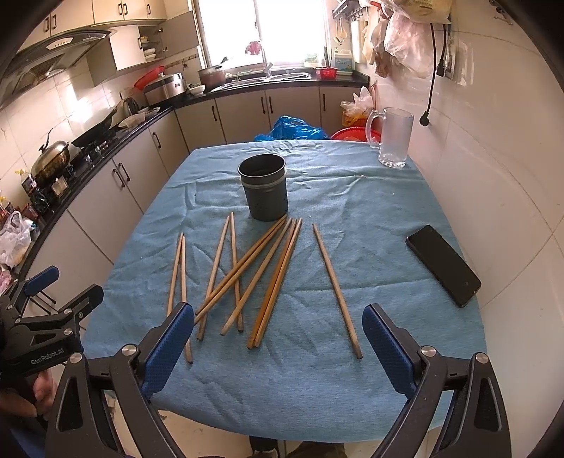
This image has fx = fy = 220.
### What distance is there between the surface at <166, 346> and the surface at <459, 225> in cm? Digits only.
68.7

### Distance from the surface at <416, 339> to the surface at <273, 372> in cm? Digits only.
19.6

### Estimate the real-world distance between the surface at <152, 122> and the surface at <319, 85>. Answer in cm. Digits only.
113.8

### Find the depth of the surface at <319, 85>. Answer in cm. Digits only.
112.9

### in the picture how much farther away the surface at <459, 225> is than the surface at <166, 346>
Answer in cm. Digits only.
37.6

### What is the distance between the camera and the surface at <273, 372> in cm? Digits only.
23.2

